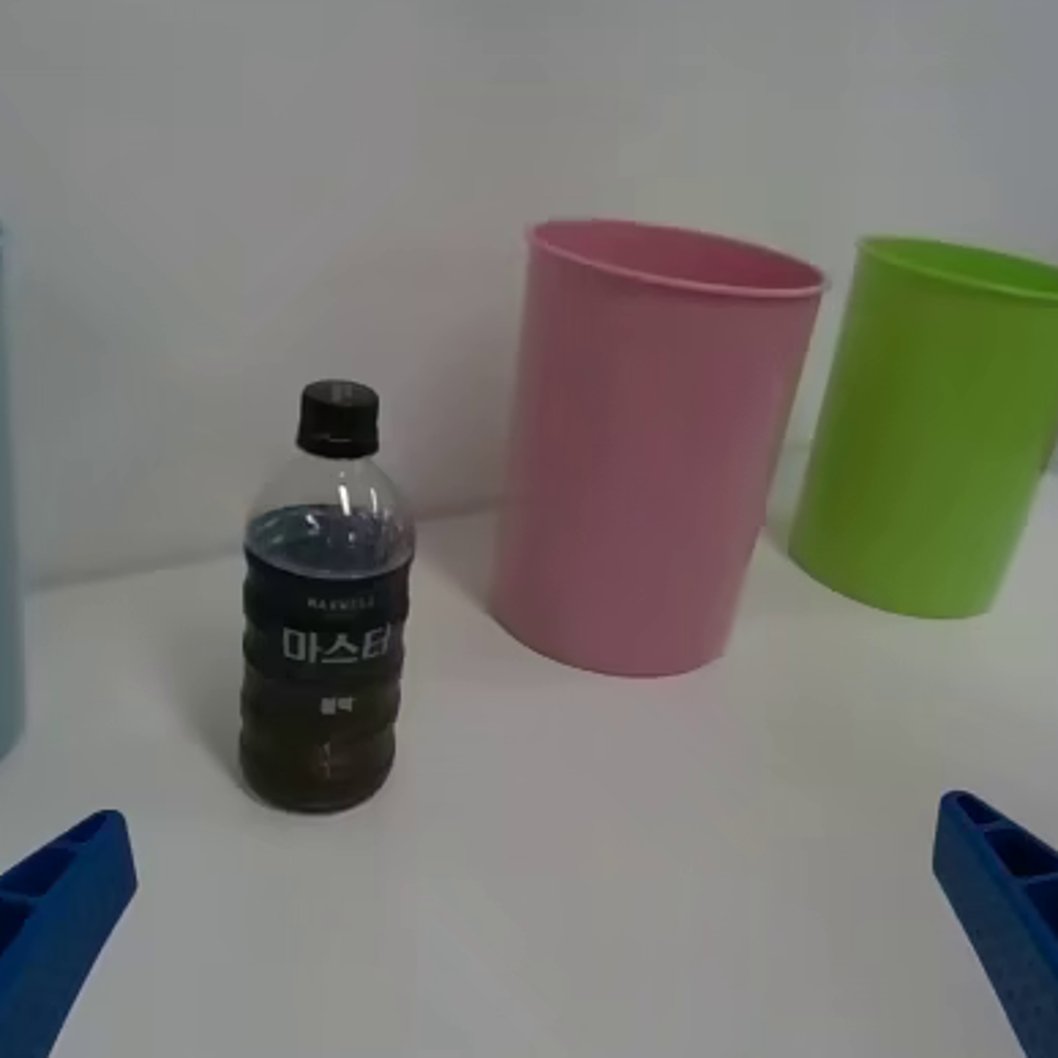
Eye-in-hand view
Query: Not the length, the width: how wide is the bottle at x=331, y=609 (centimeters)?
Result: around 6.5 centimeters
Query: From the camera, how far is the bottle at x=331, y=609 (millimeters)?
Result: around 416 millimeters
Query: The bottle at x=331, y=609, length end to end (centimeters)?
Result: around 18.7 centimeters
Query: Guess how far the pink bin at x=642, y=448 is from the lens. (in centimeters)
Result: around 54.3 centimeters
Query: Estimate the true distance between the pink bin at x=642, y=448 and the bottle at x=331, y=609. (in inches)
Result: around 7.8 inches
